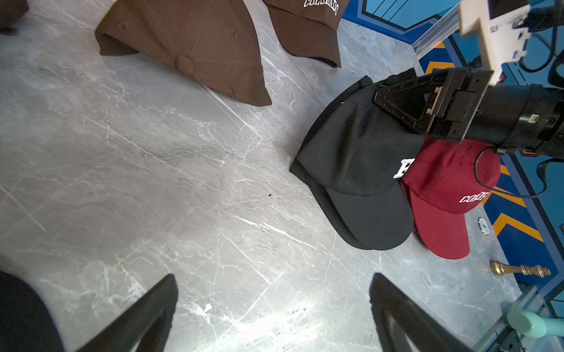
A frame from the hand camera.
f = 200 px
how far left-right is the brown cap near 198,35 relative to the hand
[a] 7 cm right
[b] 7 cm left
Answer:
b
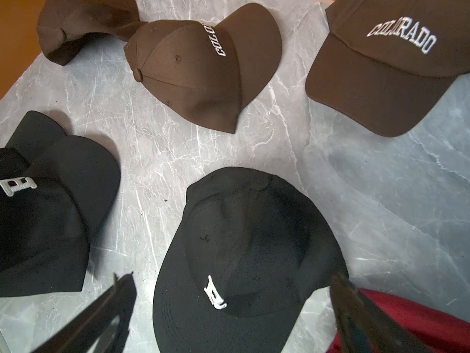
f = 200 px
how far left-right is the black cap near 254,251 relative to the hand
Roughly is fine.
Answer:
2 cm right
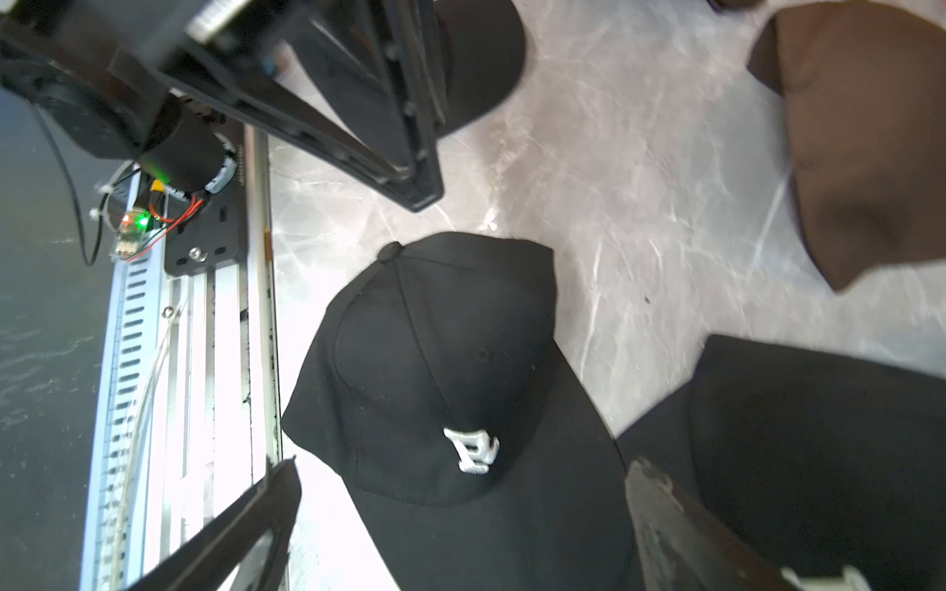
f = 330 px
how far left-right is the black cap relative to the hand
Roughly is fine.
Answer:
1 cm left
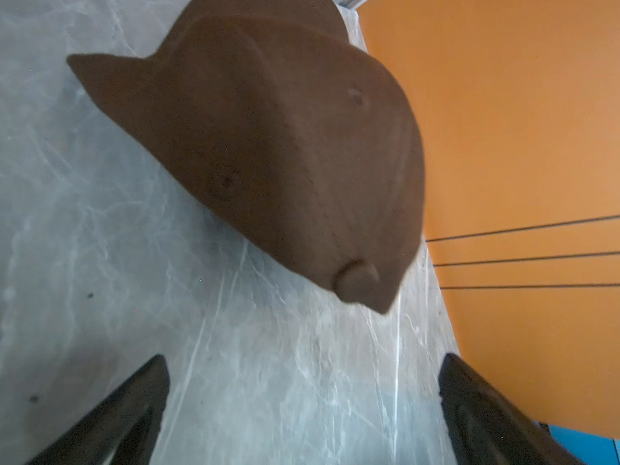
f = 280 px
how far left-right is the brown cap relative to the hand
Roughly is fine.
Answer:
1 cm left
